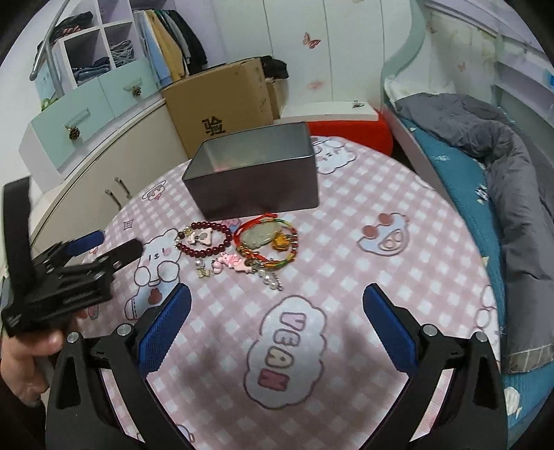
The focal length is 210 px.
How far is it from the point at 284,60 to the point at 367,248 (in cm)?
150.2

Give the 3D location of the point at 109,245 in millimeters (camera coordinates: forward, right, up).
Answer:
(266, -270, -32)

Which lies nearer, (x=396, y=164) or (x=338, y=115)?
(x=396, y=164)

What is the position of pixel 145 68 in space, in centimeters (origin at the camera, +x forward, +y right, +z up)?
(71.3, -67.6, 81.1)

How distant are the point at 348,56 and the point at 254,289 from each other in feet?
5.125

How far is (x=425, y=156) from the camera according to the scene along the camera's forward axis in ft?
2.458

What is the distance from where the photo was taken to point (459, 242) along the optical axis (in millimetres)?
169

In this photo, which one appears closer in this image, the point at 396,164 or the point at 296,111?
the point at 396,164

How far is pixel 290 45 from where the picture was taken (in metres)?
1.056

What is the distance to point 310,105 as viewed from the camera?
1.328 metres

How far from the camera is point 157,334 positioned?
0.224ft

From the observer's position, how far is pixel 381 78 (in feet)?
3.634

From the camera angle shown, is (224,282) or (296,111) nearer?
(224,282)

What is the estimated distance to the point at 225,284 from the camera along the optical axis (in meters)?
0.195

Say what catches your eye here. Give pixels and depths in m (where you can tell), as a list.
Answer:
- amber charm (281,242): 0.206 m
- grey metal tin (256,173): 0.204 m
- dark red bead bracelet (208,239)
- round pink checked table (381,277): 0.170 m
- red stool (350,128): 1.154 m

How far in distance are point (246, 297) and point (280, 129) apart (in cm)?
20.5

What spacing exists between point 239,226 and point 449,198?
754mm

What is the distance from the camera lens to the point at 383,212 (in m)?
0.216
